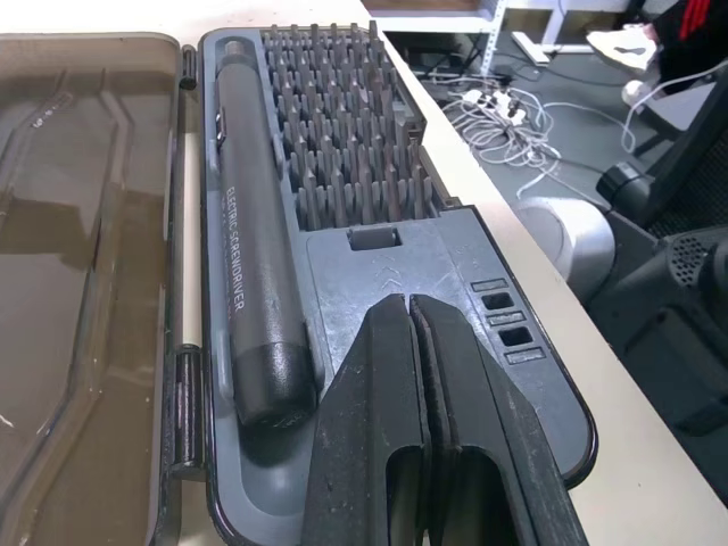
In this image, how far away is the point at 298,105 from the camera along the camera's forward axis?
0.16 meters

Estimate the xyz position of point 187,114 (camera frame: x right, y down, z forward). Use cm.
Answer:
(-6.8, -6.1, 17.0)

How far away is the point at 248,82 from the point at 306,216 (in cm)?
7.1

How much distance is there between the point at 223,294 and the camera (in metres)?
0.11

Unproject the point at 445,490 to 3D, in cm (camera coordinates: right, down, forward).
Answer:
(1.1, 2.9, 6.0)

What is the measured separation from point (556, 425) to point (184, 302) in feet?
0.31

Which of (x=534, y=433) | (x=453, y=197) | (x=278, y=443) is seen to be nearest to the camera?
(x=534, y=433)

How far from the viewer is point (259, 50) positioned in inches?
7.41

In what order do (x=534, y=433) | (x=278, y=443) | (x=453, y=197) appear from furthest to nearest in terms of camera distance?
1. (x=453, y=197)
2. (x=278, y=443)
3. (x=534, y=433)

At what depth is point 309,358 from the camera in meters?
0.10

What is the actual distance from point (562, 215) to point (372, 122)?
0.23 meters

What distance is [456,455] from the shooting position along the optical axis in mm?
57

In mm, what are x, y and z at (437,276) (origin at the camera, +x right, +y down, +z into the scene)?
(19, 1, 120)

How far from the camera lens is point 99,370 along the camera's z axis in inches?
4.32

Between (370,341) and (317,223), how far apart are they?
0.207 ft

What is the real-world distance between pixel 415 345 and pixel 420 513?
25 millimetres

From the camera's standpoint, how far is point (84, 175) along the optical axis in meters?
0.16

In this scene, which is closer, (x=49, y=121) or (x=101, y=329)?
(x=101, y=329)

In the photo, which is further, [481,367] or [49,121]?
[49,121]

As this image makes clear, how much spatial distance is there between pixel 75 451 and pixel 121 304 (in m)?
0.04

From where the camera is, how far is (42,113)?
182 millimetres

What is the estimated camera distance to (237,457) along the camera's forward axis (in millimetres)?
88
